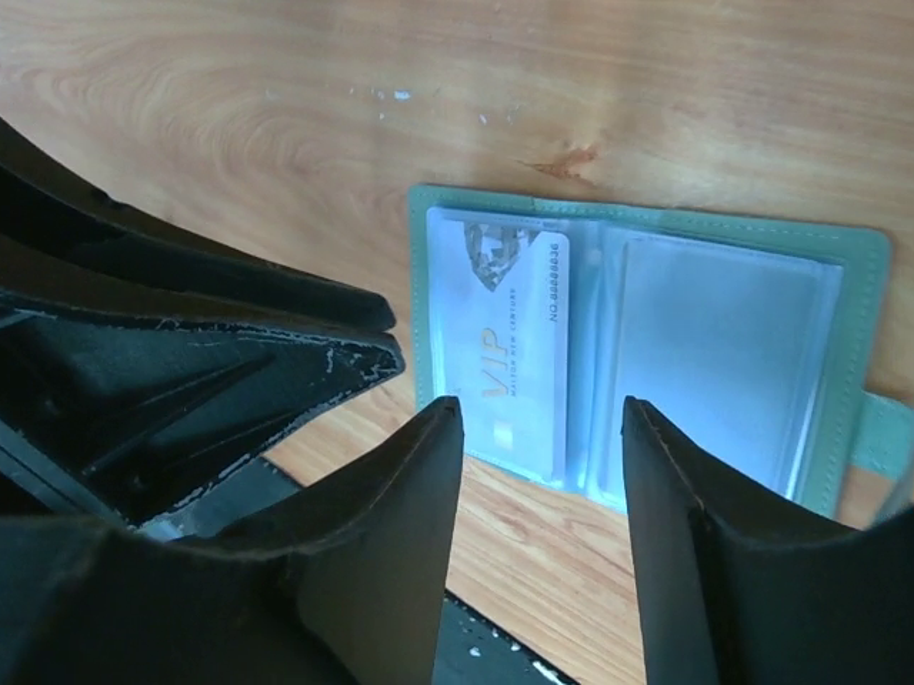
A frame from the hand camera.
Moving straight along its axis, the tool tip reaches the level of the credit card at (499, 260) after 7.1 centimetres.
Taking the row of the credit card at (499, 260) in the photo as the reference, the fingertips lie below it.
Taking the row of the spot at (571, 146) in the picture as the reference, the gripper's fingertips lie below it.
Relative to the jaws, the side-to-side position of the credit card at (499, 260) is 0.8 centimetres to the left.
